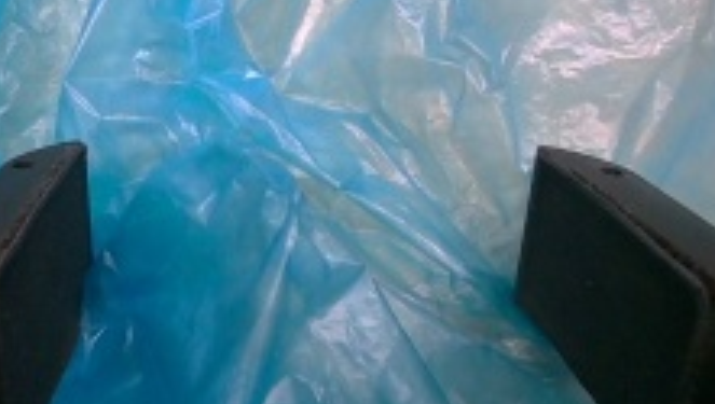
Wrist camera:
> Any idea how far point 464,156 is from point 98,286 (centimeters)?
6.3 cm
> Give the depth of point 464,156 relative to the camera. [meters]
0.122 m
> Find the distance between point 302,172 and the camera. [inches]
4.6 in
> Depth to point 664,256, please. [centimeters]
7.3 cm
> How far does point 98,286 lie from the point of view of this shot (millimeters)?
98 mm
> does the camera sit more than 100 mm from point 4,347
no
